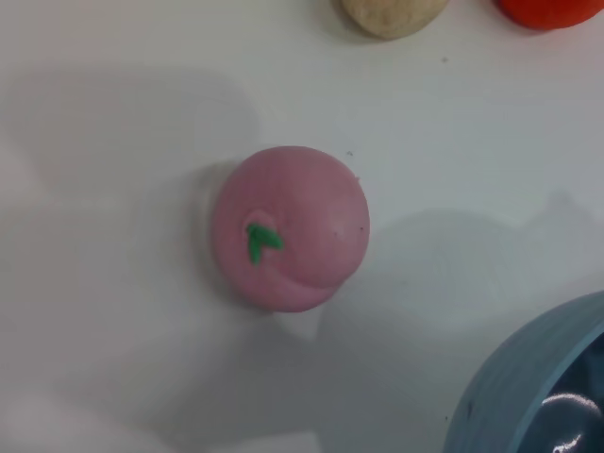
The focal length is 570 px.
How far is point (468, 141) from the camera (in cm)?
29.2
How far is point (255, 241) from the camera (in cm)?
21.1
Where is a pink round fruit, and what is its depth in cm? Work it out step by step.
Pixel: (288, 227)
Opposite edges: (234, 286), (344, 166)
Span in pixels = sqrt((344 - 234)**2 + (286 - 166)**2) = 163 px
True span ~ 6.3 cm
Distance from the camera = focal length * true span / span in pixels = 570 * 6.3 / 163 = 22.0 cm
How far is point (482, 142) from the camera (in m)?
0.295
